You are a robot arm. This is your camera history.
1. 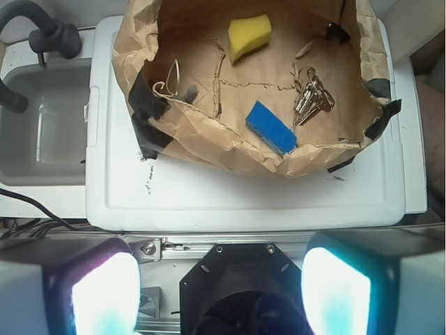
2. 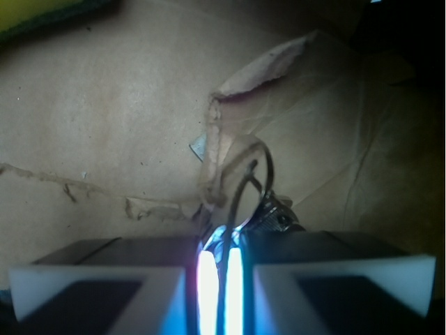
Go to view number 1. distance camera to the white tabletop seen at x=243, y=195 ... 28 cm
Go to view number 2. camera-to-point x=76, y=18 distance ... 6 cm
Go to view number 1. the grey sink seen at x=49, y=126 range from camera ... 37 cm
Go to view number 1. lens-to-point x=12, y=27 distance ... 31 cm
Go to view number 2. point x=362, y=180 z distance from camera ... 7 cm
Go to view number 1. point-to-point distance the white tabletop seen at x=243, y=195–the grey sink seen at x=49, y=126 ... 35 cm
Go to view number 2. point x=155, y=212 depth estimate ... 7 cm
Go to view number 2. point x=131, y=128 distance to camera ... 7 cm
